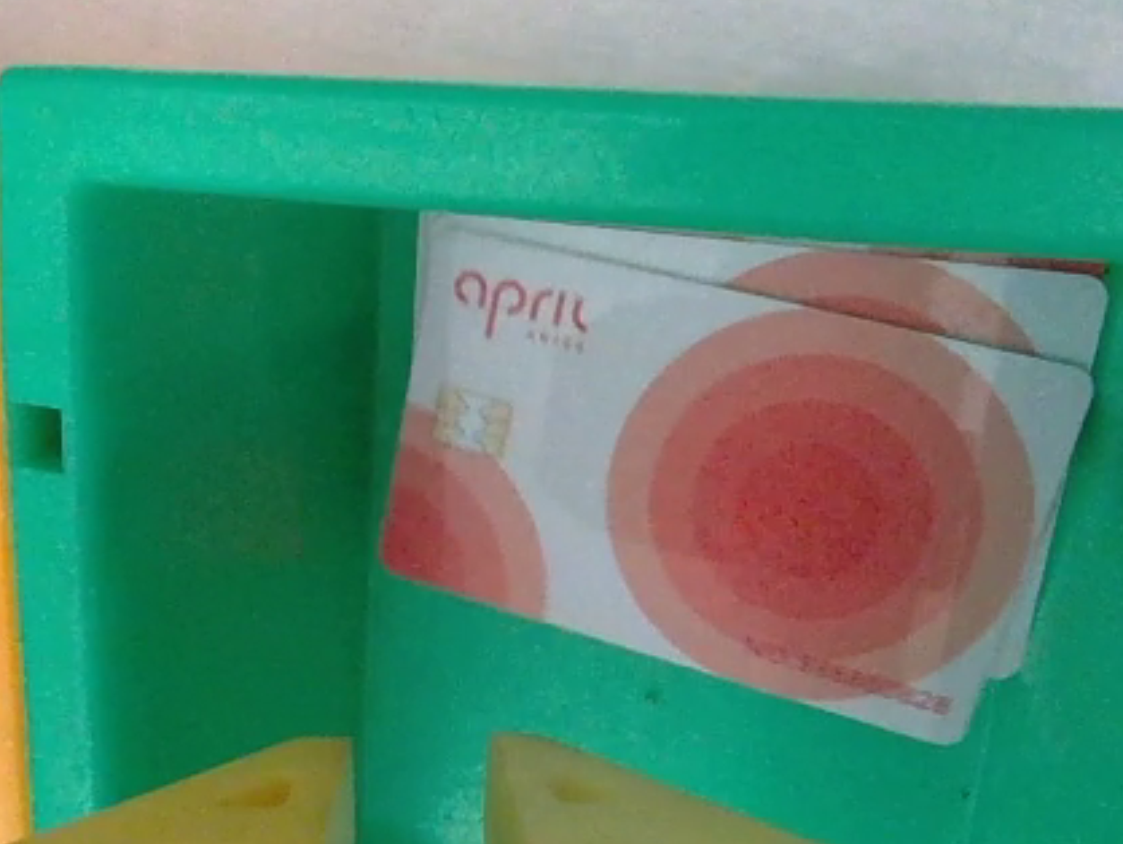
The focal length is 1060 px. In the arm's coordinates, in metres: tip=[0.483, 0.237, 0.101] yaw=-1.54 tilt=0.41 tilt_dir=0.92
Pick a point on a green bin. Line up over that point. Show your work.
Green bin: at (227, 439)
Going straight down, the gripper lands at: (566, 543)
Error right in the image ≈ -0.035 m
Error up in the image ≈ 0.021 m
Image right, in the arm's axes = (cos(yaw), sin(yaw)) = (cos(-1.54), sin(-1.54)) = (0.031, -1.000)
Image up, in the arm's axes = (-sin(yaw), cos(yaw)) = (1.000, 0.031)
Move = error right × image right + error up × image up = -0.035 × (0.031, -1.000) + 0.021 × (1.000, 0.031) = (0.020, 0.036) m
New position = tip + move = (0.483, 0.237) + (0.020, 0.036) = (0.503, 0.273) m
Length of the move = √(0.020² + 0.036²) = 0.041 m
Lined up before the move (within 0.02 m)? 0.041 ≥ 0.02, so no
